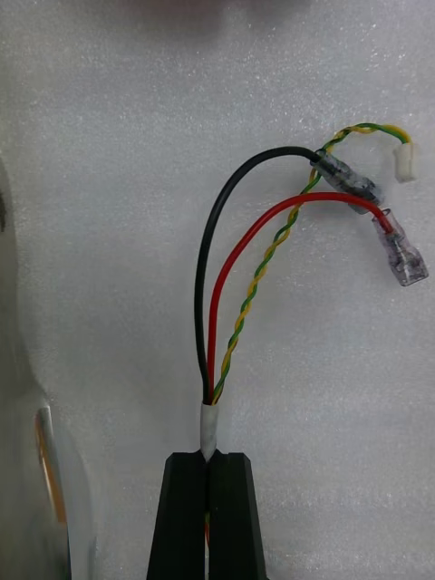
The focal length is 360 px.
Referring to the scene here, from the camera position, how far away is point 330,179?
0.297 feet

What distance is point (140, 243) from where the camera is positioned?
0.098 m

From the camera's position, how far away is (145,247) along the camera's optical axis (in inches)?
3.89

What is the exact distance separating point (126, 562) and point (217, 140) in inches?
5.76

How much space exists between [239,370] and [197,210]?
49 millimetres

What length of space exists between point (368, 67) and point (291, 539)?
0.149 m

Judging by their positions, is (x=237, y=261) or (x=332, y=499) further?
(x=332, y=499)

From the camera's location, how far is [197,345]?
0.100m

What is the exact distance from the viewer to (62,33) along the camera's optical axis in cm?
8.4

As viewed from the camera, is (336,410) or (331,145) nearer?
(331,145)

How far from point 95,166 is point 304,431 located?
10.1cm

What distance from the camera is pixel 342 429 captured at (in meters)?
0.115

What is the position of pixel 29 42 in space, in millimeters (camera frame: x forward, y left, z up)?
(85, 43, 59)

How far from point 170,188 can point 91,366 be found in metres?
0.058

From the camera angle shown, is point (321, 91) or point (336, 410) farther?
point (336, 410)

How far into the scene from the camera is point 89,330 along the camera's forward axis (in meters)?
0.105

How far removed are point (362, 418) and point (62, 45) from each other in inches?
5.26

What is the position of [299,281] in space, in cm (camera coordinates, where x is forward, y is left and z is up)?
(10.2, -2.6, 0.2)

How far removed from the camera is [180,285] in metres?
0.102

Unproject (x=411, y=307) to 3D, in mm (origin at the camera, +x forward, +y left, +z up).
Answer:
(104, -59, -5)

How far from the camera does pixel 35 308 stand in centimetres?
10.3
